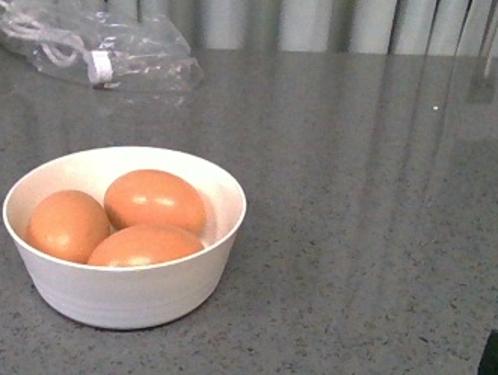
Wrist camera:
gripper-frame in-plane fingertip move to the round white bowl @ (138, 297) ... Left 2.6 centimeters, then down 9.3 centimeters.
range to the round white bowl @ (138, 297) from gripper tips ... 16.5 centimeters.
